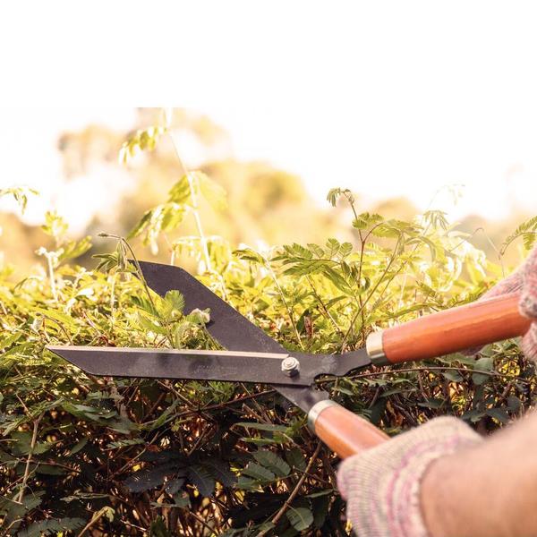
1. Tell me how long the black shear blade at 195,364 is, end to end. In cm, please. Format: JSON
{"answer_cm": 23.9}
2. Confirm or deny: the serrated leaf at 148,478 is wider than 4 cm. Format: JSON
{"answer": false}
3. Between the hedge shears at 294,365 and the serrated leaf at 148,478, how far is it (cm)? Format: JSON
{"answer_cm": 17.7}
